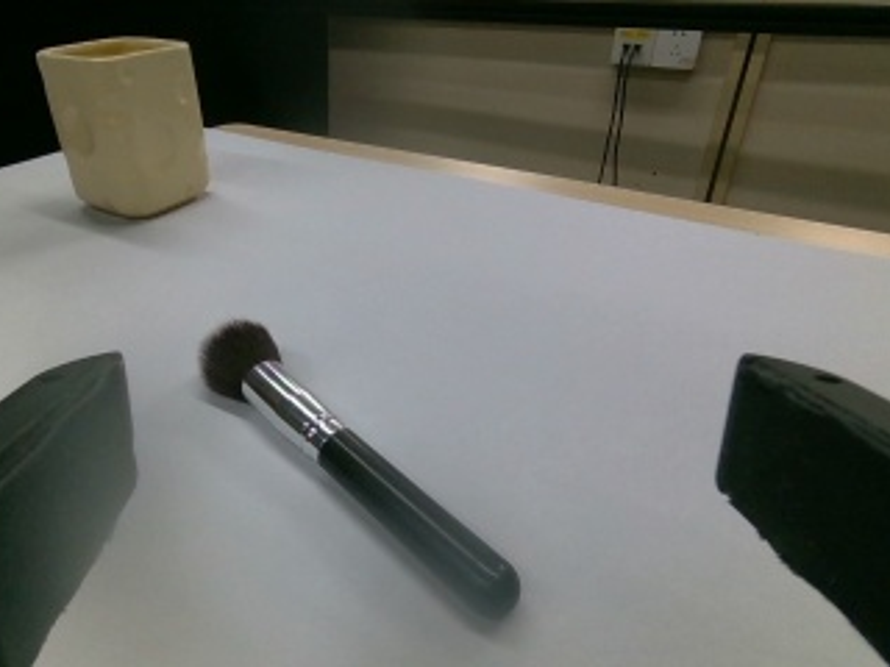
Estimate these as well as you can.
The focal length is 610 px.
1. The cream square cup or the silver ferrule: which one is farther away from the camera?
cream square cup
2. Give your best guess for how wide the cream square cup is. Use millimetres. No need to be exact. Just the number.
97
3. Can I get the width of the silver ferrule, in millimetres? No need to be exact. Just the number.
17
